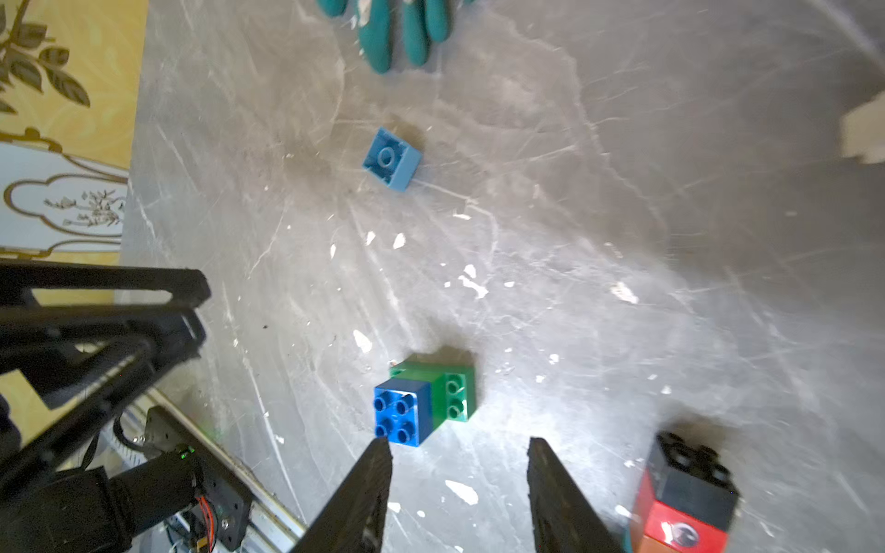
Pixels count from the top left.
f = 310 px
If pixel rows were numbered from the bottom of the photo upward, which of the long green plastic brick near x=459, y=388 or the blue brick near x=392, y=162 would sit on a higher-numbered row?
The blue brick
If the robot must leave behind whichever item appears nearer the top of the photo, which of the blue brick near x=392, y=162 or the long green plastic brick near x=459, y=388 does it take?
The long green plastic brick
